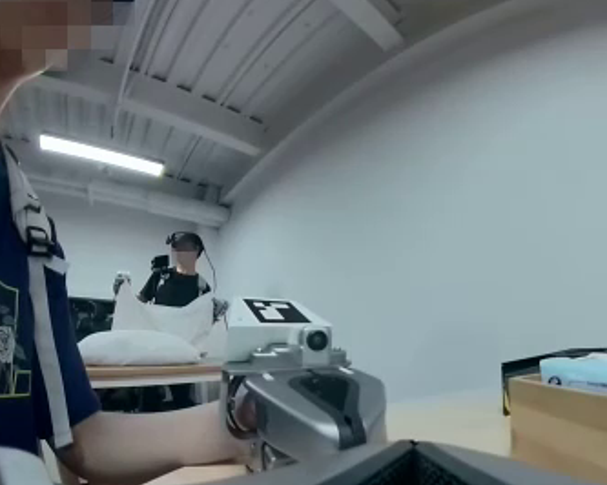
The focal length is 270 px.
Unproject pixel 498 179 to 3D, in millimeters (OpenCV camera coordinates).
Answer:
(783, -311, 980)

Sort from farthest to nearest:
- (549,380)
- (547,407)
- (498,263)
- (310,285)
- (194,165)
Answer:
(194,165)
(310,285)
(498,263)
(549,380)
(547,407)

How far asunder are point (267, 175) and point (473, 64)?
2.059 m

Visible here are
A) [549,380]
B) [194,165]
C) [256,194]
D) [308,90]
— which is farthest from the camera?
[194,165]

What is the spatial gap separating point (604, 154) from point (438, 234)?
783 mm

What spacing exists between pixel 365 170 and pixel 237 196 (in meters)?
2.113

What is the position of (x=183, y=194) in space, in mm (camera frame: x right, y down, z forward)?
(-1622, -668, 3956)

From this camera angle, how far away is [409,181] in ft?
4.565

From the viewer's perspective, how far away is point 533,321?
28.86 inches

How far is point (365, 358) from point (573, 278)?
1.107 m

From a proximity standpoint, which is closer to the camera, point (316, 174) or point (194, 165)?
point (316, 174)

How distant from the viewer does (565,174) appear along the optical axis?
74.5 centimetres

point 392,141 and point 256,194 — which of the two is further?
point 256,194

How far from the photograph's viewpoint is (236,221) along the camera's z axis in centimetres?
336.5

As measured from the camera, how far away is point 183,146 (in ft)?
11.101

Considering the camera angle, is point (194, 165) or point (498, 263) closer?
point (498, 263)

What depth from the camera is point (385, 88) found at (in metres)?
1.732

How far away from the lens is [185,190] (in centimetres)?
398.1

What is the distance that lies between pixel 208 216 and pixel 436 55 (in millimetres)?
3093

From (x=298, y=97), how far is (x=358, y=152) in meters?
1.123

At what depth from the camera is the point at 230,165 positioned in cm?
364.3

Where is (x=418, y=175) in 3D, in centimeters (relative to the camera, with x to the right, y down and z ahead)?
(56.1, -36.3, 135.0)

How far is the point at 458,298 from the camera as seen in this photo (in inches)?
40.10
